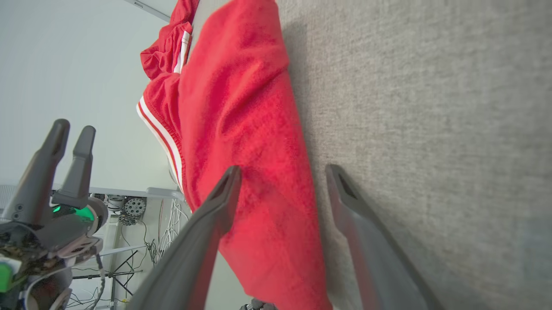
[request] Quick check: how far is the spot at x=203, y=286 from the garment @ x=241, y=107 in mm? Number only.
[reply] 74
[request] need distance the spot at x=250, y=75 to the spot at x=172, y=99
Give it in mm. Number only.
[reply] 129
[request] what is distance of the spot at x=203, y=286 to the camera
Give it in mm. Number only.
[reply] 64
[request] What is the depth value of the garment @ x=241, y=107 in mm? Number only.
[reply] 103
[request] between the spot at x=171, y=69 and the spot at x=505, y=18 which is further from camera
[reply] spot at x=171, y=69
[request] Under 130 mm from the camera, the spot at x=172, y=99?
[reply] Nope
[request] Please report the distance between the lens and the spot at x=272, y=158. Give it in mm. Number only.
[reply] 102
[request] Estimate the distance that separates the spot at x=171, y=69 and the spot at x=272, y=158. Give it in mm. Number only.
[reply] 360
